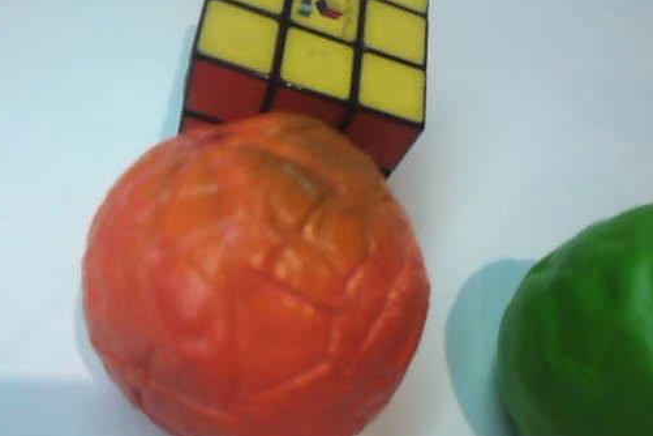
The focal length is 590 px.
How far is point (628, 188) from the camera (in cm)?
24.6
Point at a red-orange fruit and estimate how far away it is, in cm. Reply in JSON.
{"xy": [256, 290], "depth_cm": 9.8}
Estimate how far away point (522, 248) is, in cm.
21.5
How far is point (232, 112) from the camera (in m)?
0.143
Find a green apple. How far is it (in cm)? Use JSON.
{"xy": [621, 359], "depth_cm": 13.1}
